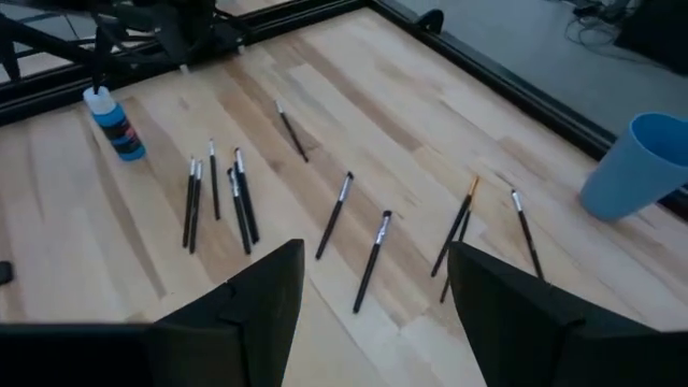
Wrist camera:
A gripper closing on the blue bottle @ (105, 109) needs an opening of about 30 millimetres.
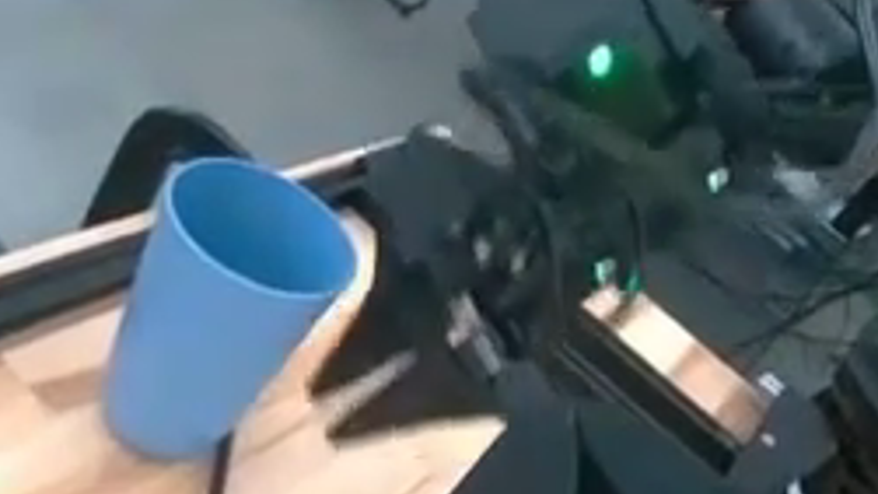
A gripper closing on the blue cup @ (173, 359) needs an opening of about 70 millimetres.
